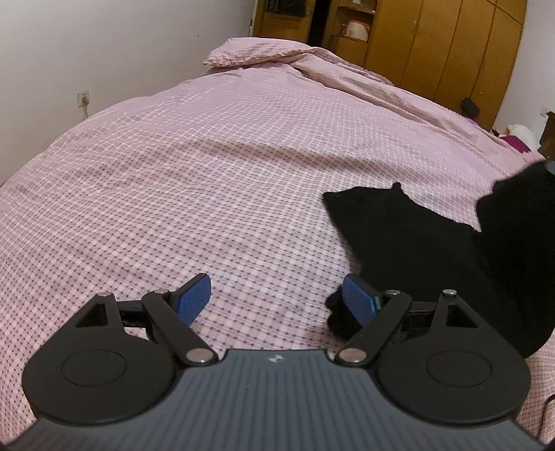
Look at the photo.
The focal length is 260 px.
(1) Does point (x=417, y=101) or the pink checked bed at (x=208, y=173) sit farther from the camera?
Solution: I'd go with point (x=417, y=101).
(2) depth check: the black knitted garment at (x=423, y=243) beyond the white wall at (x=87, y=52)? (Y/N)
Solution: N
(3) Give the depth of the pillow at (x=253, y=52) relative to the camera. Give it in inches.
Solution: 32.5in, roughly.
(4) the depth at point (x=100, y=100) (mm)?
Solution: Estimated at 1219mm.
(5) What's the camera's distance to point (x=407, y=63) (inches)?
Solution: Looks like 81.1in.
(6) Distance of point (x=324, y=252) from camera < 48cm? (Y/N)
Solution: Y
